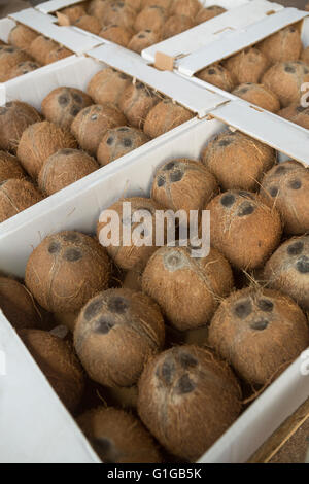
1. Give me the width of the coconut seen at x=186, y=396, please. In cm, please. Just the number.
10.4
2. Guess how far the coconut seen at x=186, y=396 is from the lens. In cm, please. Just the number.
64.3
